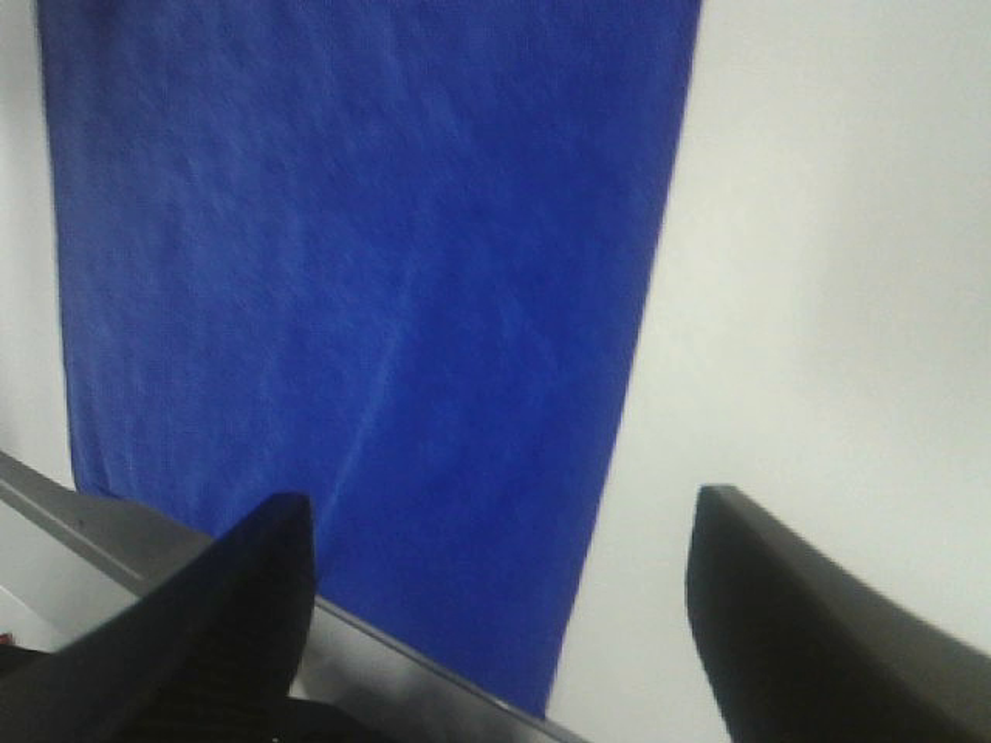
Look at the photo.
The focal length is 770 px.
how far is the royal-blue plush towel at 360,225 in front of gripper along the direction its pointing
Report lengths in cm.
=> 21.9cm along the approach axis.
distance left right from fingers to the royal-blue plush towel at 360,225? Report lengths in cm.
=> 5.2cm left, roughly.
